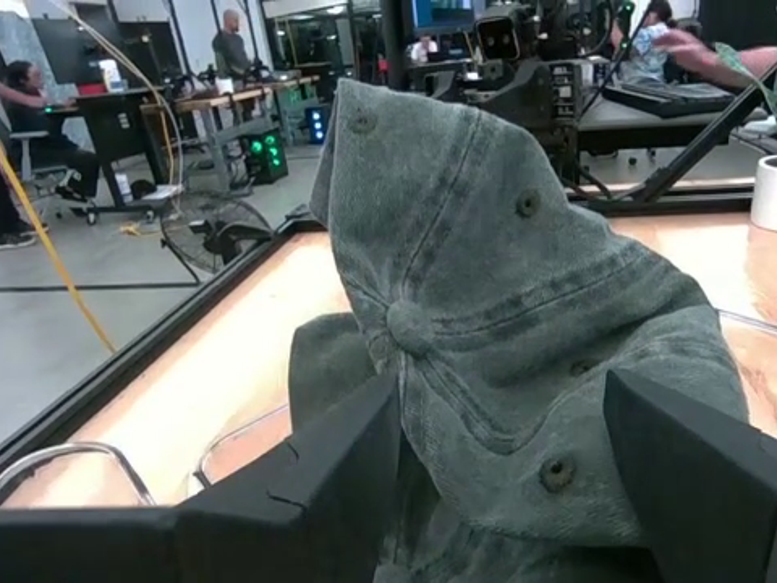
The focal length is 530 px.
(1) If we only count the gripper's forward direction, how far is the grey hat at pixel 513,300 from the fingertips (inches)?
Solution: 2.2 in
